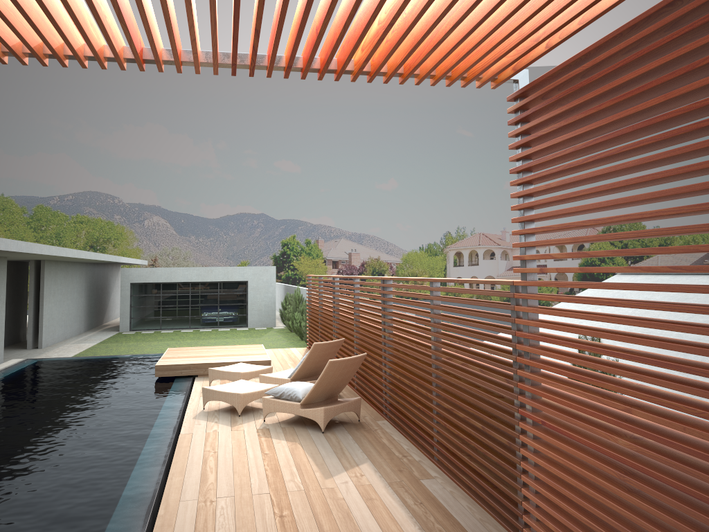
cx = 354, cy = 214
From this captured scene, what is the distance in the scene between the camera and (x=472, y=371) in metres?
5.13

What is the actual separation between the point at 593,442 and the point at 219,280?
2565 centimetres

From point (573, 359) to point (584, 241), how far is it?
68 centimetres

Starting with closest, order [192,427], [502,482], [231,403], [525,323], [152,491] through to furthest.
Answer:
[525,323], [502,482], [152,491], [192,427], [231,403]

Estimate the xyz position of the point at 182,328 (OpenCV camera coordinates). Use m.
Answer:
(-7.70, 5.10, 27.38)

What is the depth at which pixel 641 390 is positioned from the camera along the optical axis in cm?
297

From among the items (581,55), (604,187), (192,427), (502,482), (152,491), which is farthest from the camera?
(192,427)

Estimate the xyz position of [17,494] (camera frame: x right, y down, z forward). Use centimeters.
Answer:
(-282, 235, 513)

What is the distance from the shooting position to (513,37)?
347 centimetres

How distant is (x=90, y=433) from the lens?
706 cm

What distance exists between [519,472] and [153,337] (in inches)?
869

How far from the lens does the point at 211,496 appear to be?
5.02 m

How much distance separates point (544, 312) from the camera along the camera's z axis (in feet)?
12.4

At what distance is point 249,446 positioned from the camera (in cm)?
644

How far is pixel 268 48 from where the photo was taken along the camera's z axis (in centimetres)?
375

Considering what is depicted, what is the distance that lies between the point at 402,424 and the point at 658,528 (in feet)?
13.7

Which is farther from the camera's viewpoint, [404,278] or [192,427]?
[192,427]

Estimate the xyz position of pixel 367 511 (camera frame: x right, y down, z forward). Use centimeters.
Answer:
(10, 226, 465)

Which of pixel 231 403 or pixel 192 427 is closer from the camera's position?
pixel 192 427

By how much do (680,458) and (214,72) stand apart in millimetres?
3259

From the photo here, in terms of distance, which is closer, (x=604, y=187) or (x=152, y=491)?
(x=604, y=187)

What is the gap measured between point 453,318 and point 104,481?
341 centimetres

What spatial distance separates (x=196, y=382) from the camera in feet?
33.8
